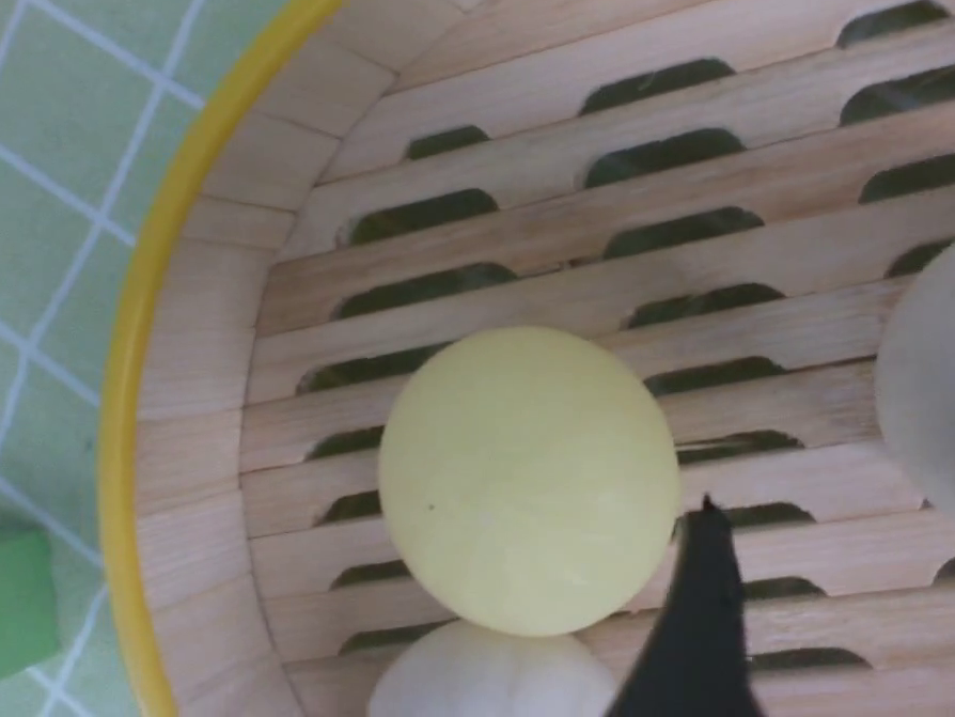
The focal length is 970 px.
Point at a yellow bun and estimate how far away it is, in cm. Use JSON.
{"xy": [528, 458], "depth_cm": 15.7}
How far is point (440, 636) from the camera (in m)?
0.179
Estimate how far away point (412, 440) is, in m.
0.162
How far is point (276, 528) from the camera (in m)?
0.211
